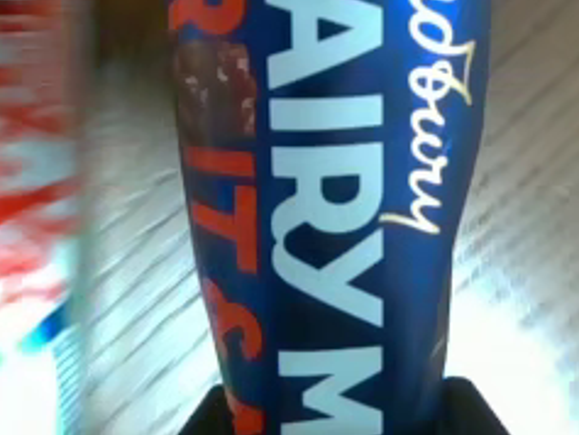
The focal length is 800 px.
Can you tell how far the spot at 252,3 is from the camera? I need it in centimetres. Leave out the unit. 6.1
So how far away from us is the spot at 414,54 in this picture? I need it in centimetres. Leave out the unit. 6.2
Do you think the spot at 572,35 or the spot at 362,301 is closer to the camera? spot at 362,301
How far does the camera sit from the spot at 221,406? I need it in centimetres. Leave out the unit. 8.5
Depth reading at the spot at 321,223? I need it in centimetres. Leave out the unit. 6.7
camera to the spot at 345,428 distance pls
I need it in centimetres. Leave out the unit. 7.5
